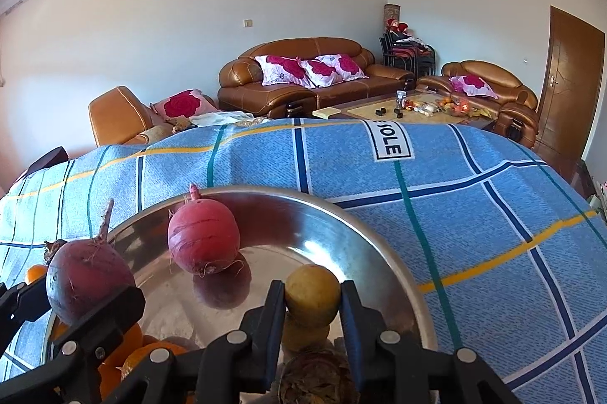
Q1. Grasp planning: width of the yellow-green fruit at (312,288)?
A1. Approximately 24 mm.

